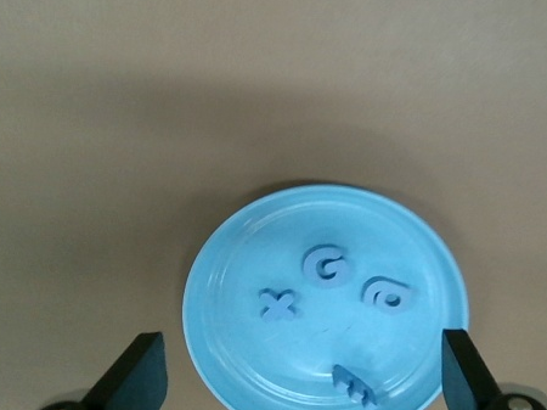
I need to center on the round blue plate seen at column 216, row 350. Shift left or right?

Left.

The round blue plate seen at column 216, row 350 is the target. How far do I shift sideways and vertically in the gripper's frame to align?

7.3 centimetres to the left; 9.2 centimetres down.

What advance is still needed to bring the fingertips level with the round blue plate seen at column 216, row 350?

16.7 centimetres.

